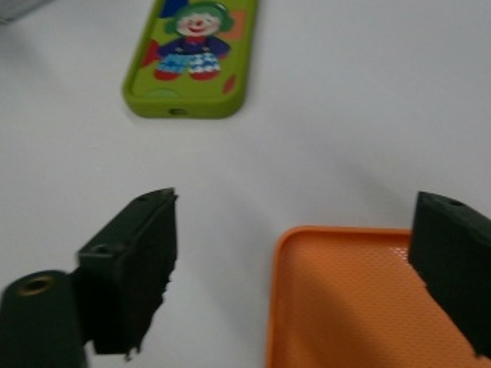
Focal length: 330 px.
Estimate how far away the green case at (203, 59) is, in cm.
21.5
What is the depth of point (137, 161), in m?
0.193
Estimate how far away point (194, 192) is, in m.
0.180
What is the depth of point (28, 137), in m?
0.212
